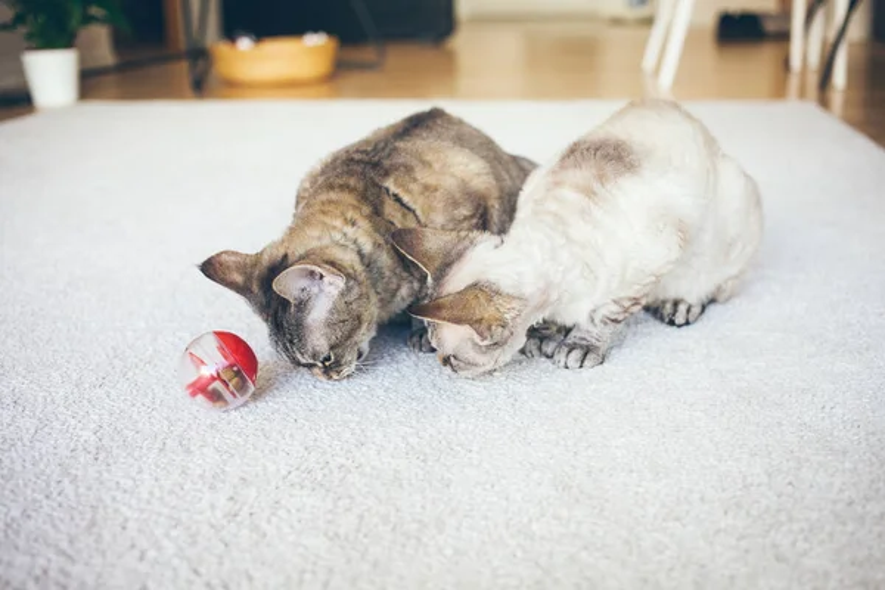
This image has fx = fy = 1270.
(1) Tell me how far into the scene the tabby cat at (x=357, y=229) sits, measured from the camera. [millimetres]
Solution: 1334
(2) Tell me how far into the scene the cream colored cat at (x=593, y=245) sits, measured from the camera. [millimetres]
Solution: 1297
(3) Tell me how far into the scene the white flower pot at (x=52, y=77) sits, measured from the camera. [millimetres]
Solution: 2825
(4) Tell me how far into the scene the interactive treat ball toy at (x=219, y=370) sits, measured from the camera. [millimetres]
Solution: 1213
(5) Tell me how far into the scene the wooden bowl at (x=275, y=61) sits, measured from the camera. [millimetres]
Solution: 3185
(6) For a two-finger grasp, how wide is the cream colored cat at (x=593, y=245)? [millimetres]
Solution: 177
